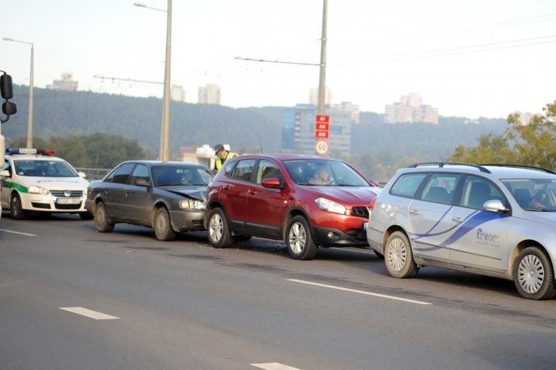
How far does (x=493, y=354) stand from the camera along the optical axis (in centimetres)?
725

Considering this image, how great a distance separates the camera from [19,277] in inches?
466

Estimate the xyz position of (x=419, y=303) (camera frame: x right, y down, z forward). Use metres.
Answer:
(1.54, 1.29, 10.05)

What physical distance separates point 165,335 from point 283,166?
8067 mm

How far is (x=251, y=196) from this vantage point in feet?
52.7

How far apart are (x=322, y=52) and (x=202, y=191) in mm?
12710

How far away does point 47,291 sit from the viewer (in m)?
10.6

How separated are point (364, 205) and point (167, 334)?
7063 mm

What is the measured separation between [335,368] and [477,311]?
3.31 metres

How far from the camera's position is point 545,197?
36.3 feet

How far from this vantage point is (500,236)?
10859 mm

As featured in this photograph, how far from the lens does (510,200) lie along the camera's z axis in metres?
11.0

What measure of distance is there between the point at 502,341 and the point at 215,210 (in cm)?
976

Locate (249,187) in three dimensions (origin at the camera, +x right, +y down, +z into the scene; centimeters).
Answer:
(-51, 4, 1625)

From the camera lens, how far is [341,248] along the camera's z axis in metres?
17.2

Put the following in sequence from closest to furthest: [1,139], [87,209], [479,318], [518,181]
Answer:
[479,318] < [518,181] < [1,139] < [87,209]

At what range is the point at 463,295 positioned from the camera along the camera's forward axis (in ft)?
35.6

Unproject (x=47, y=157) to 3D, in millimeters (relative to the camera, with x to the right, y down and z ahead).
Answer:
(-6300, -741, 25203)

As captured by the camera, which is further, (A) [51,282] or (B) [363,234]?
(B) [363,234]

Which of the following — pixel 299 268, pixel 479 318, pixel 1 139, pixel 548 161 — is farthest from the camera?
pixel 548 161

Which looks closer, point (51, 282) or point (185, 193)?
point (51, 282)

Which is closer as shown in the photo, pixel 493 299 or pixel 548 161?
pixel 493 299

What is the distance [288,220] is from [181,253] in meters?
1.99
